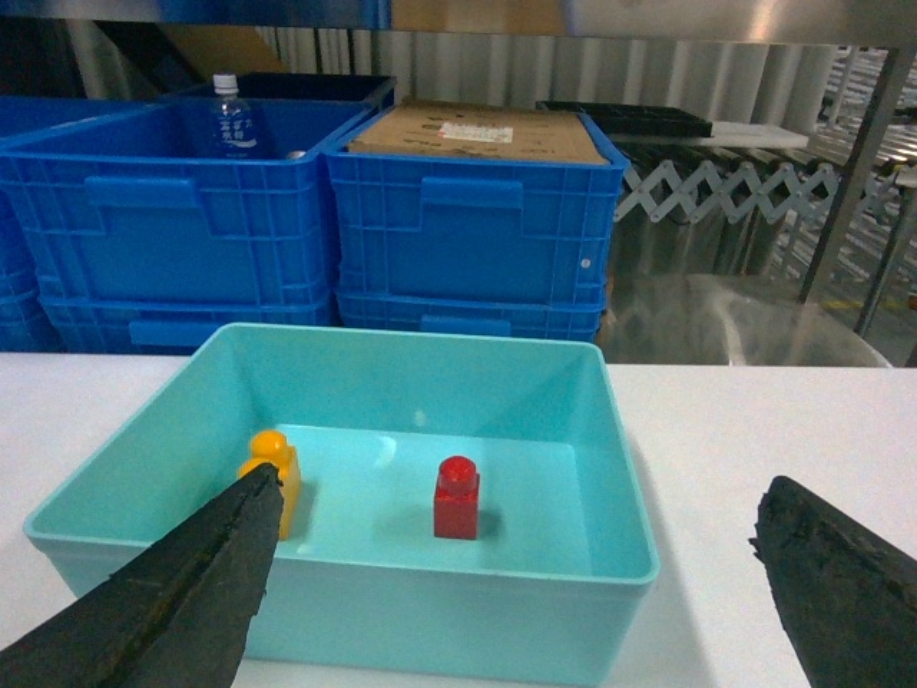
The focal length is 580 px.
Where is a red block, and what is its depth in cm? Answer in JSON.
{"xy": [459, 498], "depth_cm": 38.9}
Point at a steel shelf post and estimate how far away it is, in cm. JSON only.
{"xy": [848, 187], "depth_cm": 100.7}
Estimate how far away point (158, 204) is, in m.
0.55
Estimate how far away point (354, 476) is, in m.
0.46
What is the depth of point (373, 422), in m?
0.51
